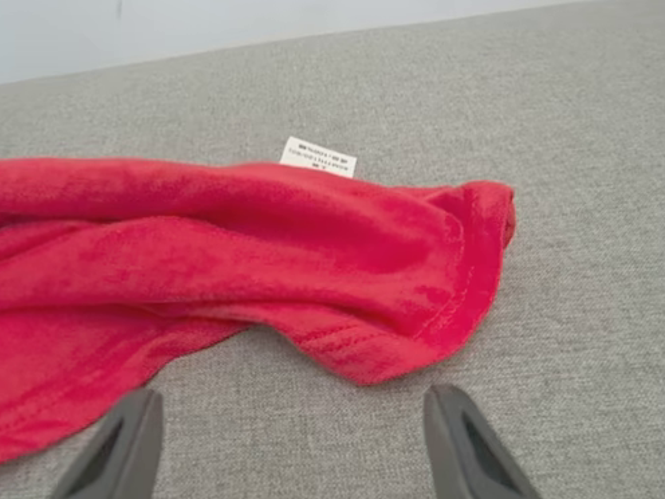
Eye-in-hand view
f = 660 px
How far away from the viewer does the spot at pixel 220,309 sit (centimeters)? Round it. Reply in plain English.
19 centimetres.
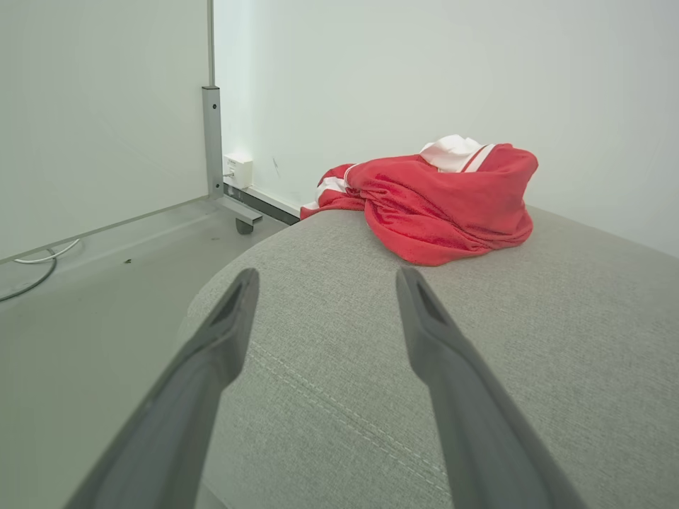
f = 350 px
How far away from the viewer does the spot at pixel 530,408 sit (centimeters)? Round it. Reply in plain English.
23 centimetres.
